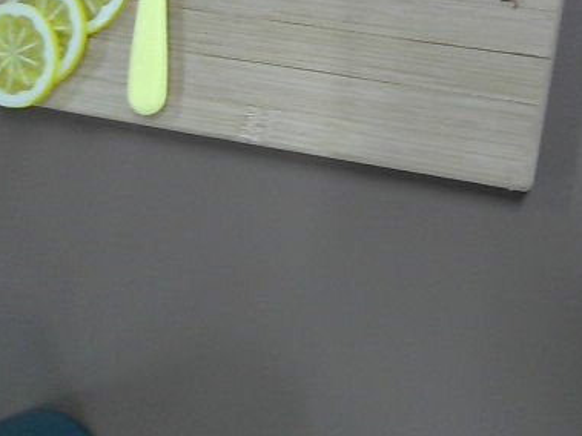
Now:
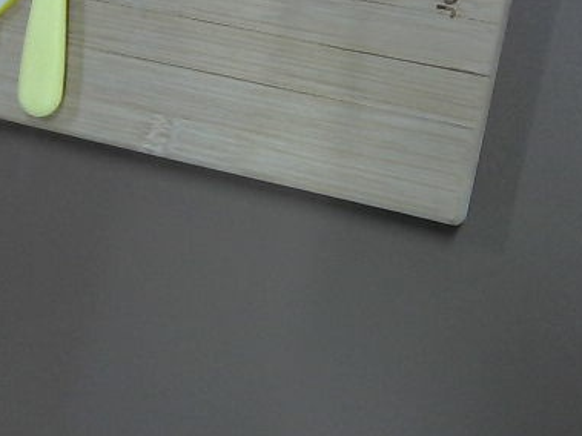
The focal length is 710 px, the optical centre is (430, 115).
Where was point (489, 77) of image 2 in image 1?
[549, 59]
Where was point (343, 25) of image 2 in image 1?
[417, 20]
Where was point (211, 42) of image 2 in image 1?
[298, 41]
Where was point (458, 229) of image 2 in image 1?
[526, 195]
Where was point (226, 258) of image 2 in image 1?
[319, 233]
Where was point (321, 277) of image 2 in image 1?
[406, 245]
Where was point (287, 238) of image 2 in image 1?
[373, 212]
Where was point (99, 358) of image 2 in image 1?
[208, 327]
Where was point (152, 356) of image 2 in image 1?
[256, 323]
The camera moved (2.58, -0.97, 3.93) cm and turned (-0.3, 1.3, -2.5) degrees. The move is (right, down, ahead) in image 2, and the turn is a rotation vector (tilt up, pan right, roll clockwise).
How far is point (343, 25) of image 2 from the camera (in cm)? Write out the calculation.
Same point in image 1: (417, 20)
Lens distortion: small
With the camera's turn undone = (417, 20) rotated by (0.3, -1.3, 2.5) degrees = (405, 15)
Shift in x = 405 - 343 = 62 px
Pixels from centre = 405 - 430 = -25 px
Depth = (focal length * move right - pixels from centre * move ahead) / shift = (710 * 2.58 - (-25) * 3.93) / 62 = (1831.8 - (-98.25)) / 62 = 1930.05 / 62 = 31.1 cm
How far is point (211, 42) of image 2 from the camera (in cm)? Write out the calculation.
Same point in image 1: (298, 41)
Lens distortion: small
With the camera's turn undone = (298, 41) rotated by (0.3, -1.3, 2.5) degrees = (285, 31)
Shift in x = 285 - 211 = 74 px
Pixels from centre = 285 - 430 = -145 px
Depth = (focal length * move right - pixels from centre * move ahead) / shift = (710 * 2.58 - (-145) * 3.93) / 74 = (1831.8 - (-569.85)) / 74 = 2401.65 / 74 = 32.5 cm
